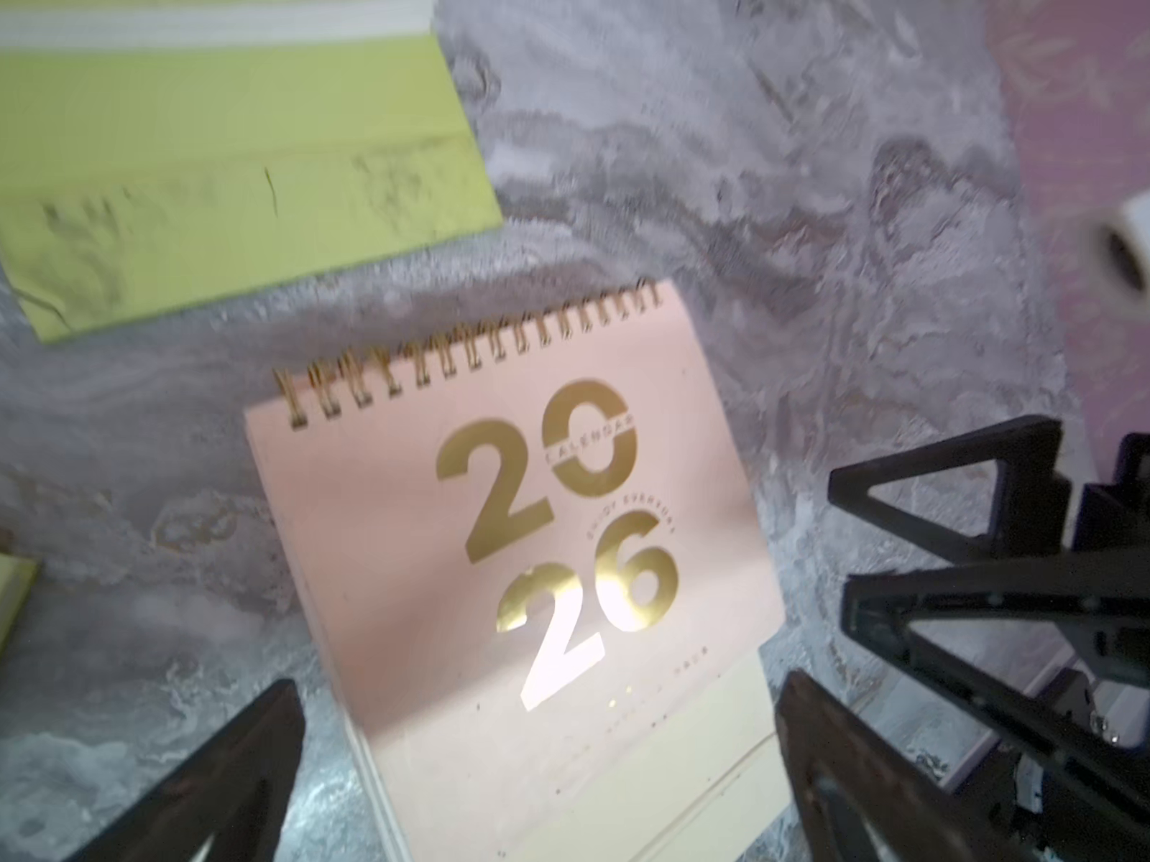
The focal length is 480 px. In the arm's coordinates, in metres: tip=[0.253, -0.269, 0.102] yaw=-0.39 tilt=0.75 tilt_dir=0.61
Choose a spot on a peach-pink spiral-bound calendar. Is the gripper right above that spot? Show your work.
Peach-pink spiral-bound calendar: at (507, 489)
Where the gripper would land: (468, 635)
Gap right in the image ≈ 0.012 m
Gap up in the image ≈ 0.039 m
Image right, in the arm's axes = (cos(yaw), sin(yaw)) = (cos(-0.39), sin(-0.39)) = (0.925, -0.380)
Image up, in the arm's axes = (-sin(yaw), cos(yaw)) = (0.380, 0.925)
Move = gap right × image right + gap up × image up = 0.012 × (0.925, -0.380) + 0.039 × (0.380, 0.925) = (0.026, 0.032) m
New position = tip + move = (0.253, -0.269) + (0.026, 0.032) = (0.279, -0.237) m
Distance to move = √(0.026² + 0.032²) = 0.041 m
Lined up (within 0.02 m)? 0.041 ≥ 0.02, so no
